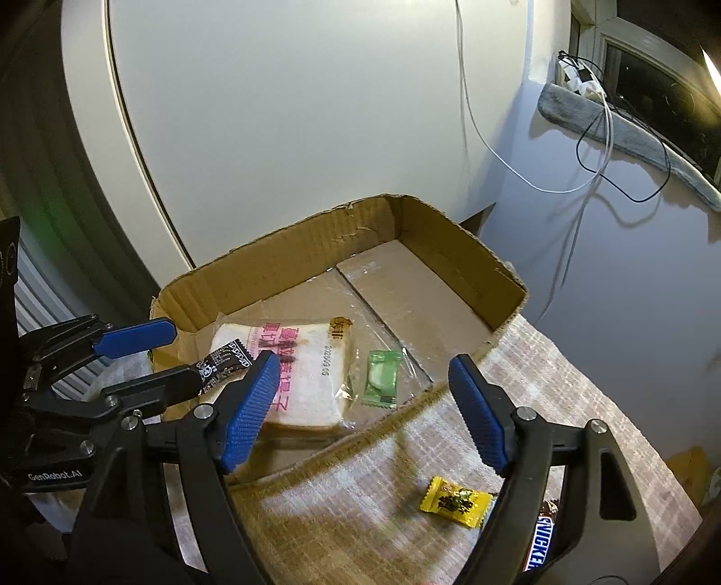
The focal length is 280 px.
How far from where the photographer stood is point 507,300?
0.646 feet

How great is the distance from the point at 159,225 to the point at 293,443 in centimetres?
20.8

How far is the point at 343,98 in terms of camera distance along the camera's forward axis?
235 mm

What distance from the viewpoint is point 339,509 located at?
0.456 ft

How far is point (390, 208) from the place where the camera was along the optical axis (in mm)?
276

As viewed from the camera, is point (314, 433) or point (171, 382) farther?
point (314, 433)

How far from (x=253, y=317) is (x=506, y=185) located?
0.60m

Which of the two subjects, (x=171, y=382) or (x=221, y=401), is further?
(x=171, y=382)

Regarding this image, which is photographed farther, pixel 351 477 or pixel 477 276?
pixel 477 276

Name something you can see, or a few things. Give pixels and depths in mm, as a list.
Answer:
- little green candy packet (382, 378): 200 mm
- checked cloth-covered bench (563, 383): 185 mm
- yellow candy packet (455, 502): 131 mm

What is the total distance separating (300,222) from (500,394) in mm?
209

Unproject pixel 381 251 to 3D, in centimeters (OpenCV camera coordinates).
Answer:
(2.1, -3.4, 29.1)

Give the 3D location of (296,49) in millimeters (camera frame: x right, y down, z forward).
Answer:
(-57, -205, 173)

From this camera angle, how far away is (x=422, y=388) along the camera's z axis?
7.63 inches

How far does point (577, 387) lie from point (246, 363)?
0.27 metres

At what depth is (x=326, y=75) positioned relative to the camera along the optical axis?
208 mm

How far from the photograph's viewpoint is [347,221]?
264mm

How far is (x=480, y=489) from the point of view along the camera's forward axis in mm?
141
